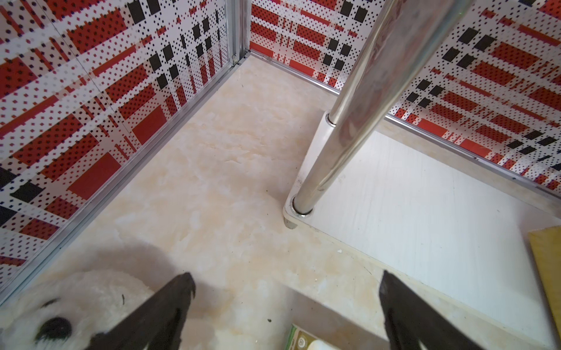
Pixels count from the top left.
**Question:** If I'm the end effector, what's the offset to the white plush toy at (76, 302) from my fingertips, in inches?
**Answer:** left 6.6in, down 2.9in and forward 1.4in

